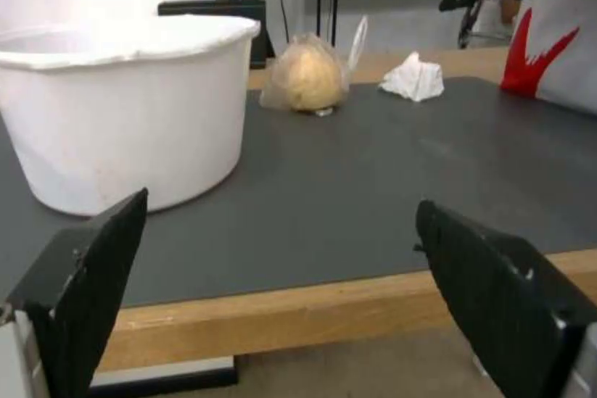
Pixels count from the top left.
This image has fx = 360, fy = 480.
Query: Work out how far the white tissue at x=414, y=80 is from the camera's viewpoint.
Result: approx. 48.4cm
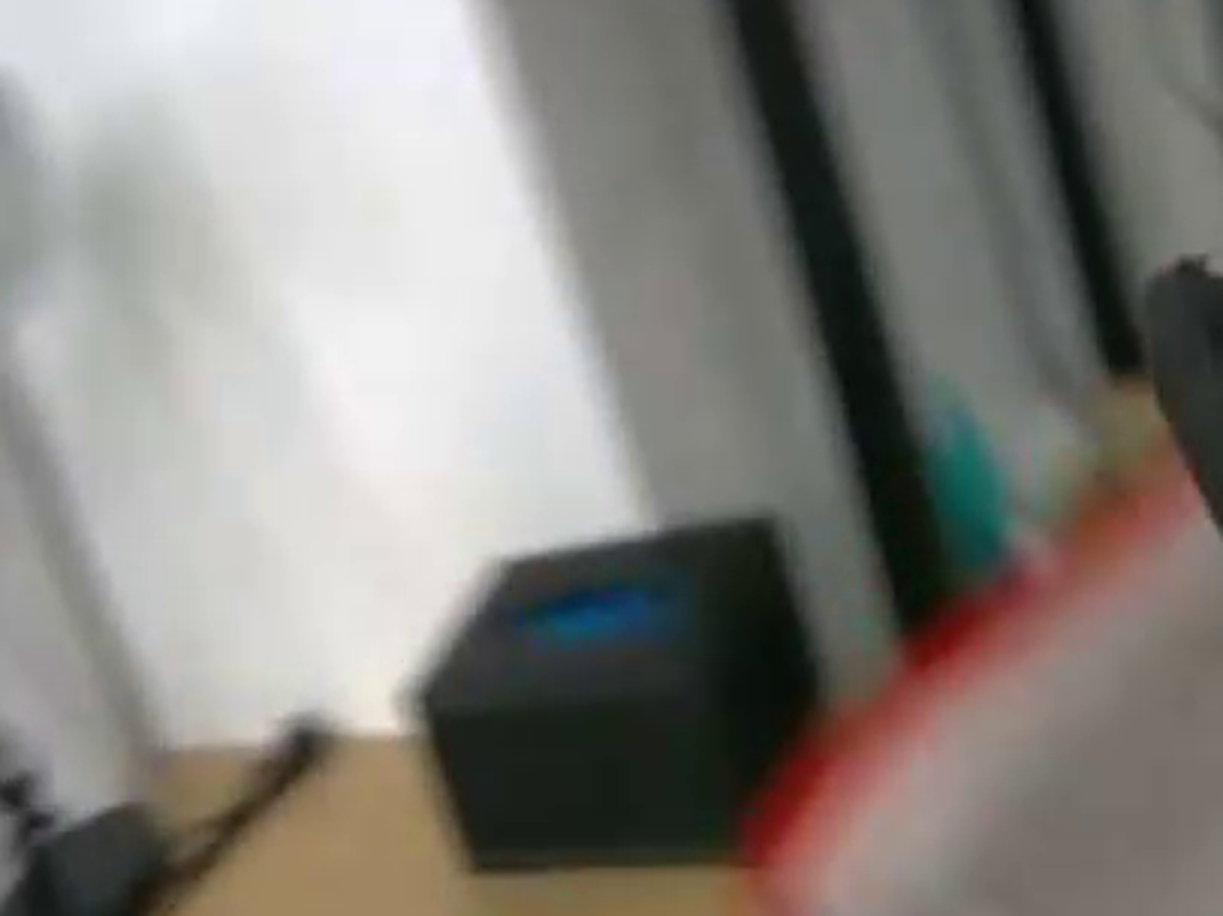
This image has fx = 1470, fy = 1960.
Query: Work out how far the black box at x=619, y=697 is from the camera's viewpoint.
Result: approx. 76.7cm
